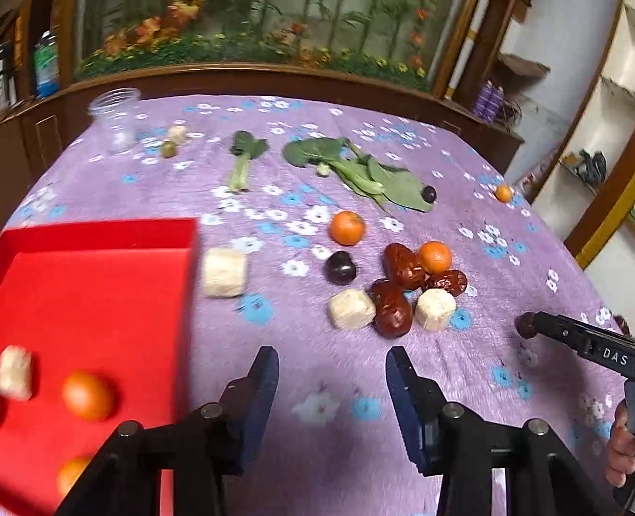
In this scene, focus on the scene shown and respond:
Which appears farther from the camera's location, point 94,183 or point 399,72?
point 399,72

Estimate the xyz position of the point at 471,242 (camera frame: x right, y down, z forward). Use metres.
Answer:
(0.191, -0.021, 0.331)

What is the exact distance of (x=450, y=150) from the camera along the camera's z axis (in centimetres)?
57.6

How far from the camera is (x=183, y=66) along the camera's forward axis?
0.92 meters

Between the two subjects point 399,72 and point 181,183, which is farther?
point 399,72

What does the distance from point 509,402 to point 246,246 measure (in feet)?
0.86

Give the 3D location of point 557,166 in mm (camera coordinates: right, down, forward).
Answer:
(1107, -456, 979)

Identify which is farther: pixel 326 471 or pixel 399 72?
pixel 399 72

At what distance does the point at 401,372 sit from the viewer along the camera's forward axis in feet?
0.31

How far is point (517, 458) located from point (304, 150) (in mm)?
401

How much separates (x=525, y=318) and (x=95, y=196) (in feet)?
1.61

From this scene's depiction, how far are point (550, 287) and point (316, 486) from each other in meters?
0.38

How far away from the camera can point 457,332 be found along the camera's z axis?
227 mm

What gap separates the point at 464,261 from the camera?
0.30 m

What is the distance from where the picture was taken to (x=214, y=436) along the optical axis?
0.07 metres

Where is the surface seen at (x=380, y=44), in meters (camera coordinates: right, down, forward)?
(0.281, -1.028, 1.106)

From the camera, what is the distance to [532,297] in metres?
0.28

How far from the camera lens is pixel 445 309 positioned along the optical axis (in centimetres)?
21.3

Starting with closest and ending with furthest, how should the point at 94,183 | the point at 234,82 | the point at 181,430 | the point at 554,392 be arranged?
the point at 181,430 < the point at 554,392 < the point at 94,183 < the point at 234,82

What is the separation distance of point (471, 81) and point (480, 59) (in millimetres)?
154

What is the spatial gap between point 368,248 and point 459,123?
1408mm

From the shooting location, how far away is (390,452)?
0.490 feet

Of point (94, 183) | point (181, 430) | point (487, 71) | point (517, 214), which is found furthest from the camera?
point (487, 71)
